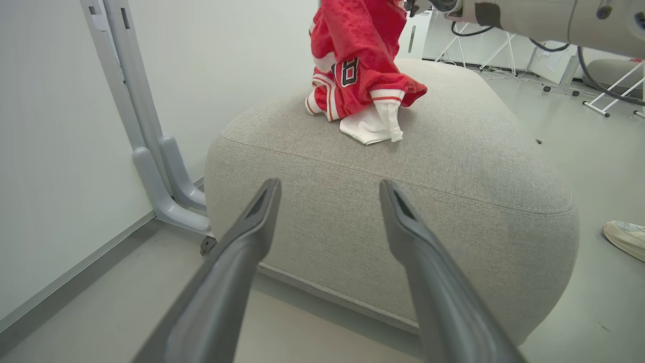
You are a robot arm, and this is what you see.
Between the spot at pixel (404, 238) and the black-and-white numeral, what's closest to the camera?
spot at pixel (404, 238)
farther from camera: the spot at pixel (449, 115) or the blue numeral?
no blue numeral visible
